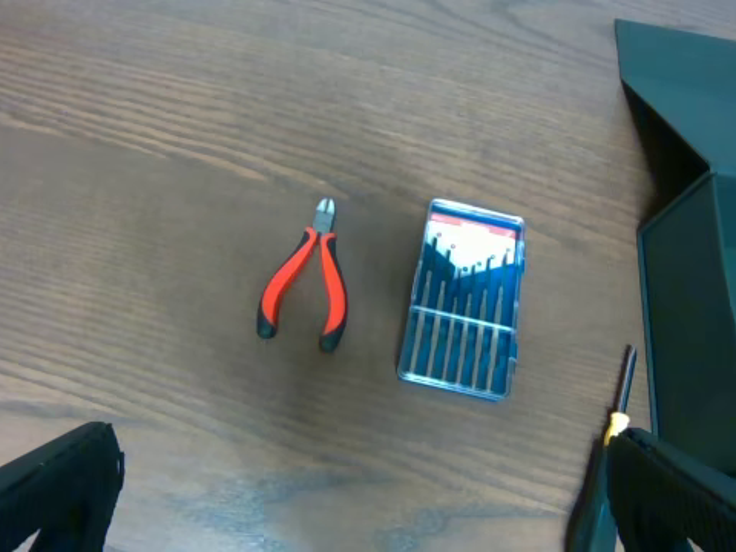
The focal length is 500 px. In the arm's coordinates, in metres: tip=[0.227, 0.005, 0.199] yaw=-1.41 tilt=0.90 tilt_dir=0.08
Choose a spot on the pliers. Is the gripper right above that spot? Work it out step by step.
Pliers: at (319, 232)
Spot straight below the gripper: (325, 490)
Gap right in the image ≈ -0.011 m
Gap up in the image ≈ 0.165 m
Image right, in the arm's axes = (cos(yaw), sin(yaw)) = (cos(-1.41), sin(-1.41)) = (0.160, -0.987)
Image up, in the arm's axes = (-sin(yaw), cos(yaw)) = (0.987, 0.160)
Move = gap right · image right + gap up · image up = -0.011 · (0.160, -0.987) + 0.165 · (0.987, 0.160) = (0.161, 0.037) m
Goal = tip + move = (0.227, 0.005) + (0.161, 0.037) = (0.388, 0.042) m
Length of the move = √(0.161² + 0.037²) = 0.165 m
Lined up (within 0.02 m)? 0.165 ≥ 0.02, so no
